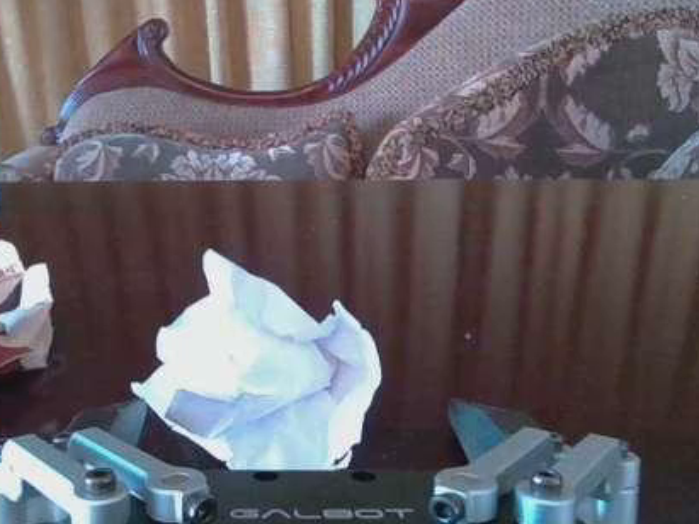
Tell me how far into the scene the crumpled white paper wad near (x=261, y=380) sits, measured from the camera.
20.2 centimeters
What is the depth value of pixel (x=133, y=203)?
46.2 centimeters
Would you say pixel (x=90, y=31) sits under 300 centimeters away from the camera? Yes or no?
Yes
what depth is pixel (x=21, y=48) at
216.9 centimeters
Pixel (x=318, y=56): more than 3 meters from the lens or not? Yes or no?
No
